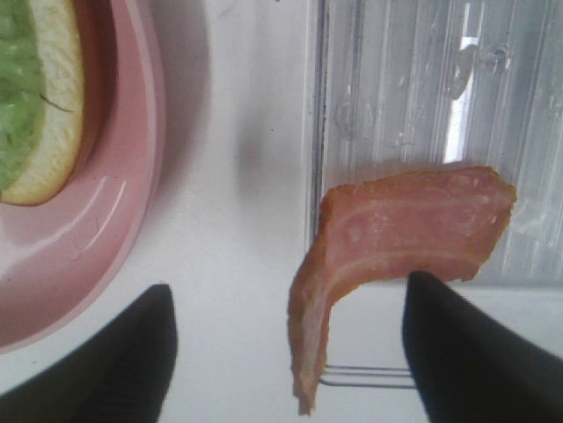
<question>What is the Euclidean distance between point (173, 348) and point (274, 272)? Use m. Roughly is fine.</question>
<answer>Just about 0.08 meters.</answer>
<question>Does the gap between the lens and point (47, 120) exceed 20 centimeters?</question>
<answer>Nope</answer>
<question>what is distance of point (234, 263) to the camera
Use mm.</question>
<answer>I'd estimate 190 millimeters.</answer>
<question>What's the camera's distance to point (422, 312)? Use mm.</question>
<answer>Point (422, 312) sits about 106 millimeters away.</answer>
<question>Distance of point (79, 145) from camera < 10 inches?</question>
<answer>Yep</answer>
